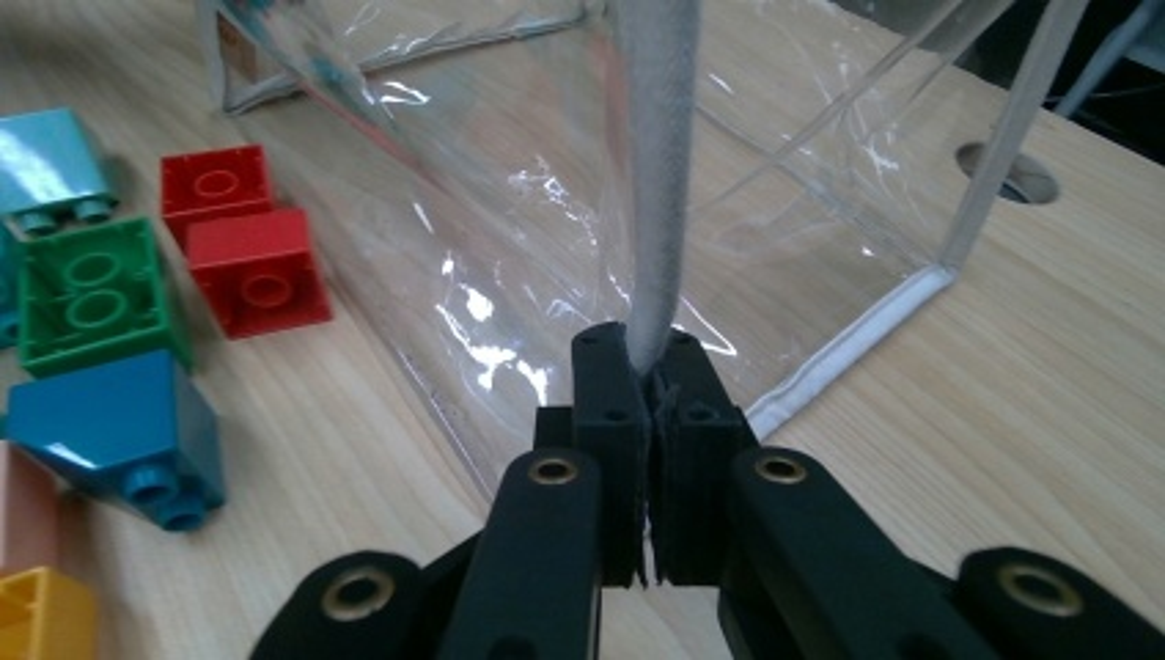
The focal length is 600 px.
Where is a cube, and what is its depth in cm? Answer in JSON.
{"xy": [254, 254], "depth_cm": 16.8}
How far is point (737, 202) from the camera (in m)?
0.258
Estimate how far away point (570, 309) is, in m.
0.207
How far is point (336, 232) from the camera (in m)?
0.219
